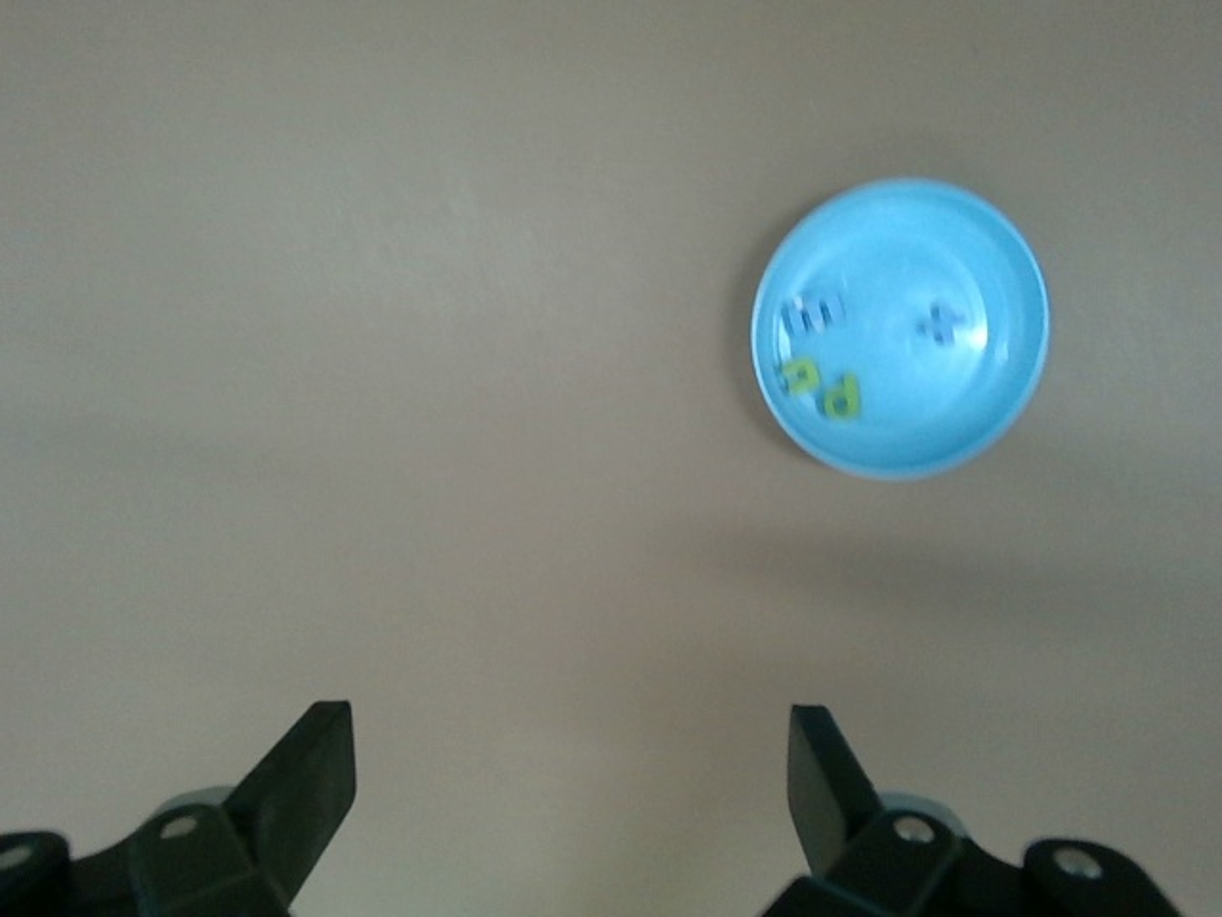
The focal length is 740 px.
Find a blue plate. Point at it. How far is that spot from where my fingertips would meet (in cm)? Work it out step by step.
Where the fingertips would meet: pixel (570, 746), depth ≈ 16.4 cm
Blue plate: pixel (902, 319), depth ≈ 52.2 cm
Ahead = object depth − fingertip depth = 52.2 − 16.4 = 35.8 cm
Right of the fingertips ≈ 21.2 cm
Down from the fingertips ≈ -16.6 cm
Distance = √(ahead² + right² + down²) = √(35.8² + 21.2² + (-16.6)²) = 44.8 cm
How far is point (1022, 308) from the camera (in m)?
0.50
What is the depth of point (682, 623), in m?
0.58
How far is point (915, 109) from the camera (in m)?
0.50
